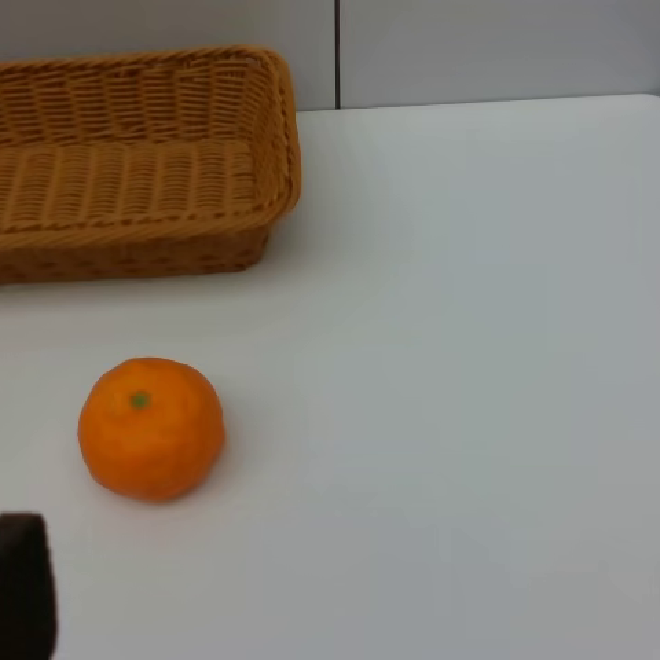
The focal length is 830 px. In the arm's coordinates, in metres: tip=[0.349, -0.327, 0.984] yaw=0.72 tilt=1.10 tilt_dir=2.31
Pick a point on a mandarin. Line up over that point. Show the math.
Mandarin: pixel (151, 428)
Going straight down, the gripper lands: below the picture
Gap right in the picture ~ -0.103 m
Gap up in the picture ~ 0.178 m
Picture right, in the arm's axes = (cos(yaw), sin(yaw)) = (cos(0.72), sin(0.72)) = (0.752, 0.659)
Picture up, in the arm's axes = (-sin(yaw), cos(yaw)) = (-0.659, 0.752)
Move = gap right * picture right + gap up * picture up = -0.103 * (0.752, 0.659) + 0.178 * (-0.659, 0.752) = (-0.195, 0.066) m
Goal = tip + move = (0.349, -0.327) + (-0.195, 0.066) = (0.154, -0.261) m
Distance to move = sqrt((-0.195)**2 + 0.066**2) = 0.206 m
Lined up to begin with (within 0.02 m)? 0.206 >= 0.02, so no
